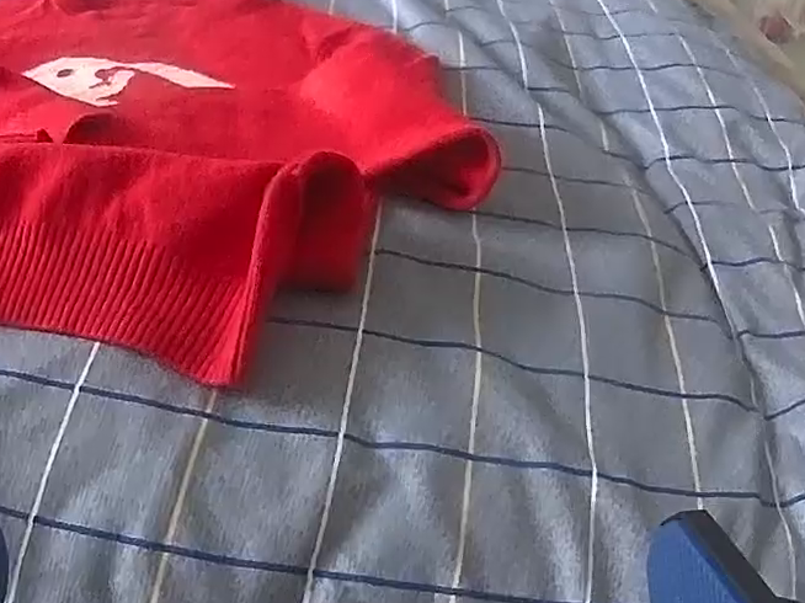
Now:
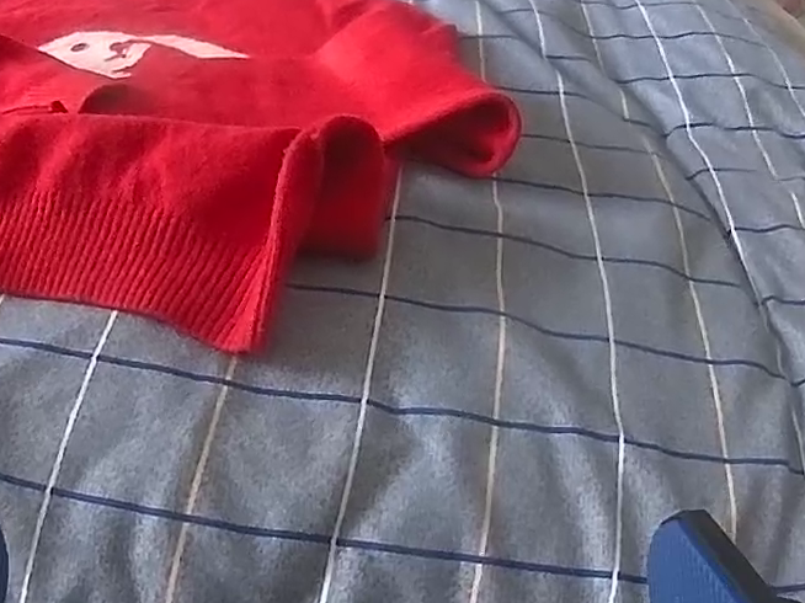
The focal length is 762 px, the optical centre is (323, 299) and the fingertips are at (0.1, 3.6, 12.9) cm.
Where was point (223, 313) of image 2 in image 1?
[204, 346]
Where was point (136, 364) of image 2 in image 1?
[117, 396]
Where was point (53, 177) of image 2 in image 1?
[38, 207]
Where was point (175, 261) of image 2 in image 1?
[157, 294]
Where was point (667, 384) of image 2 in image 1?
[641, 419]
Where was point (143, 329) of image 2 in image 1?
[125, 361]
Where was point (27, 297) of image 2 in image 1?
[11, 326]
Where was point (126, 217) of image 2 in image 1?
[109, 249]
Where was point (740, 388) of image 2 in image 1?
[713, 422]
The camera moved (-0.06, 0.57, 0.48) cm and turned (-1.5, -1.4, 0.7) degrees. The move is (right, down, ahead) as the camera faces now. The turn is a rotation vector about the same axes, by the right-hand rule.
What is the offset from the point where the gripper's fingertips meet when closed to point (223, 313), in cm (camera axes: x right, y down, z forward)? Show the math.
Same point in image 1: (204, 346)
Lens distortion: too large to triangulate
Depth ≈ 27.7 cm
Right of the camera = (x - centre x) * depth / focal length = (223 - 323) * 27.7 / 762 = -3.6 cm
Down from the camera = (y - centre y) * depth / focal length = (313 - 299) * 27.7 / 762 = 0.5 cm
Offset = (right, down, depth) - fingertips = (-3.6, 0.5, 27.7) - (0.1, 3.6, 12.9) = (-3.7, -3.1, 14.8) cm
Between the fingers? no
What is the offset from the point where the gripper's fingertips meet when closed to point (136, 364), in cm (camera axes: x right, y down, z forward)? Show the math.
Same point in image 1: (117, 396)
Lens distortion: too large to triangulate
Depth ≈ 26.2 cm
Right of the camera ≈ -6.6 cm
Down from the camera ≈ 2.3 cm
Offset = (right, down, depth) - fingertips = (-6.6, 2.3, 26.2) - (0.1, 3.6, 12.9) = (-6.7, -1.3, 13.3) cm
Between the fingers? no
